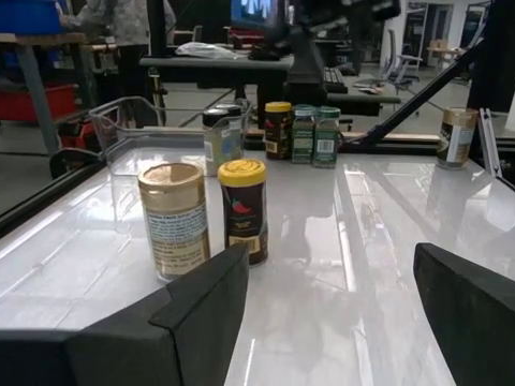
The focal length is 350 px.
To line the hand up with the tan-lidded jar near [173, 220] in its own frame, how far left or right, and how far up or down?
Left by 12.6 centimeters and down by 7.1 centimeters.
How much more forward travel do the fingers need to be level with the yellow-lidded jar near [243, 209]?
22.6 centimeters.
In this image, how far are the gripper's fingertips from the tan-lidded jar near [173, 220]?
23.9 centimeters.
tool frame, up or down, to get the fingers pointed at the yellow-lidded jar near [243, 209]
Down.
